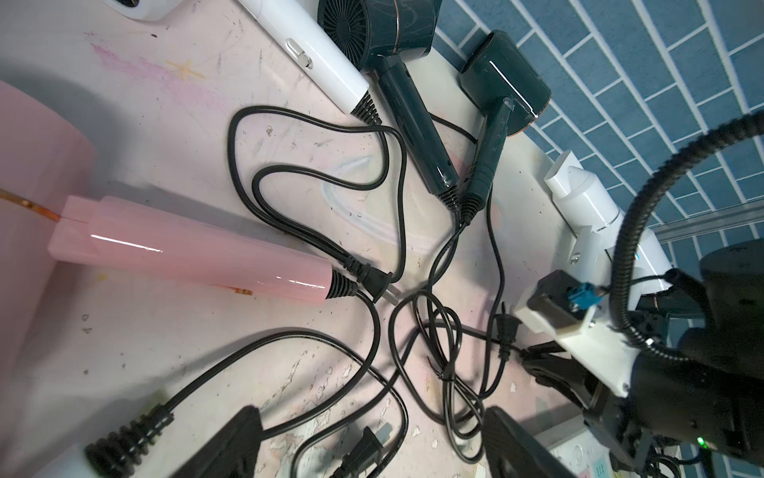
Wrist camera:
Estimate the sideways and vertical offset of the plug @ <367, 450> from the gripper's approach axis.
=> 0.4 centimeters to the left / 10.2 centimeters down
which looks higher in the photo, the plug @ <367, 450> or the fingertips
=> the fingertips
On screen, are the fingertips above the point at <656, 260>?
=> no
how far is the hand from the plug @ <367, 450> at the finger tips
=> 11.1 centimeters
